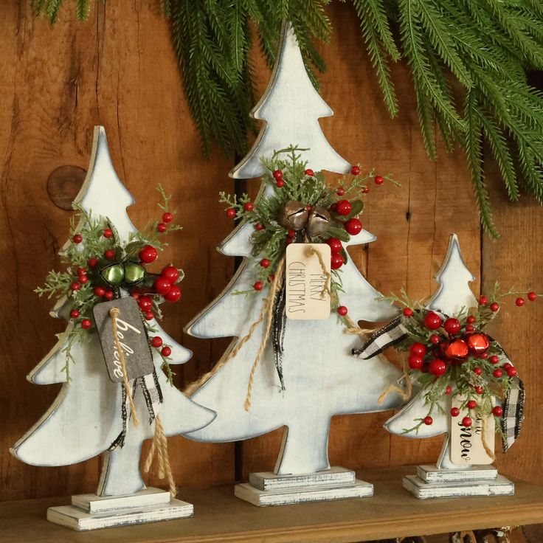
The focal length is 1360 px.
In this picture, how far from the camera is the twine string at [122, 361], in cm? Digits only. 110.3
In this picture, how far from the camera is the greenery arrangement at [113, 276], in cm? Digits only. 111.3
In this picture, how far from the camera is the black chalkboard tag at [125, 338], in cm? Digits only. 111.7
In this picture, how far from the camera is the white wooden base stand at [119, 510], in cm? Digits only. 113.4
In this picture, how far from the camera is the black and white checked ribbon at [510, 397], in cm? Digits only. 125.4
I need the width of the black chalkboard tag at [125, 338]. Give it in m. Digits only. 0.037
